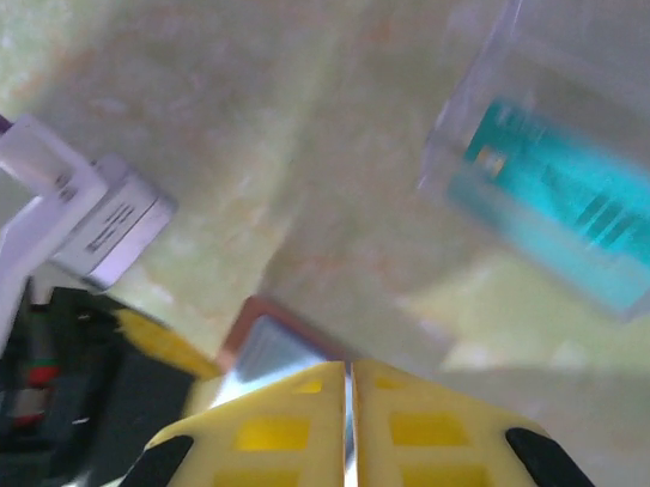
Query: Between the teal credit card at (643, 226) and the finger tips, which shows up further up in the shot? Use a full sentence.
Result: In the shot, the teal credit card at (643, 226) appears further up.
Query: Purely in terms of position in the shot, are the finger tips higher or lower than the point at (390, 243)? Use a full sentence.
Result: In the shot, the finger tips appear lower than the point at (390, 243).
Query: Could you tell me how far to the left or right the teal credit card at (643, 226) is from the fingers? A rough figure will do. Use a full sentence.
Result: To line the gripper up with the teal credit card, it needs to move 105 millimetres right.
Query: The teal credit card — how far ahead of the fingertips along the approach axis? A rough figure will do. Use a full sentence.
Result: The approach depth from the fingertips to the teal credit card is about 75 millimetres.
